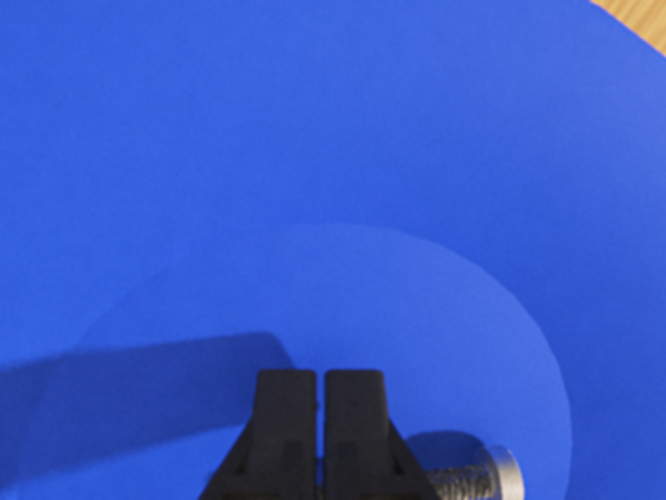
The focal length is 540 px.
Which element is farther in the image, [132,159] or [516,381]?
[516,381]

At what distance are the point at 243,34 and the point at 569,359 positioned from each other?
79mm

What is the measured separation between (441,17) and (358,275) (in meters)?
0.04

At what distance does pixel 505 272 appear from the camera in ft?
0.30

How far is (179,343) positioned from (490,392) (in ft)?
0.18

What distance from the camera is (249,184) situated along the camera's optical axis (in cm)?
7.8

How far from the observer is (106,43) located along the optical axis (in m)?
0.06

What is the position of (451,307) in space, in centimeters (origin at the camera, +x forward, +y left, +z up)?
(9.3, -2.1, -1.0)

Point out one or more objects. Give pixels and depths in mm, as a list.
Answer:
- bolt (477, 479): 93 mm

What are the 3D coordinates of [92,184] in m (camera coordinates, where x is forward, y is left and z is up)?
(0.071, 0.032, 0.009)

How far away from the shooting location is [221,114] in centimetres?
7.1

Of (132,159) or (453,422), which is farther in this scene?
(453,422)

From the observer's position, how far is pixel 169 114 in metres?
0.07

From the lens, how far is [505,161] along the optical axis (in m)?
0.08

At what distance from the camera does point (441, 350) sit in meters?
0.09

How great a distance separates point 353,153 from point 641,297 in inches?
2.21

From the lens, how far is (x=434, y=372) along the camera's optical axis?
3.75 inches
